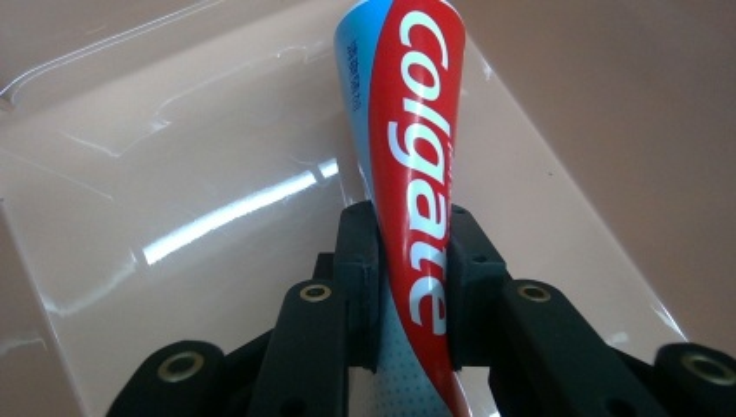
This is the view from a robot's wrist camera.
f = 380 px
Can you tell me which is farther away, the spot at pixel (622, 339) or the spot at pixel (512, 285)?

The spot at pixel (622, 339) is more distant.

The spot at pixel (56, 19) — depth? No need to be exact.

Its depth is about 126 millimeters.

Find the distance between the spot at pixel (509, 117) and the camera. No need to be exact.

Somewhere near 147 millimeters.

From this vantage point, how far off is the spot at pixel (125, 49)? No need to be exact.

The depth is 140 millimeters.

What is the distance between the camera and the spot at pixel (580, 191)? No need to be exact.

The spot at pixel (580, 191) sits about 139 millimeters away.

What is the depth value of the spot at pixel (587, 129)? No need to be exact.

126 millimeters or so.

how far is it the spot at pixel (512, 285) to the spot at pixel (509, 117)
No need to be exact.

roughly 94 millimeters

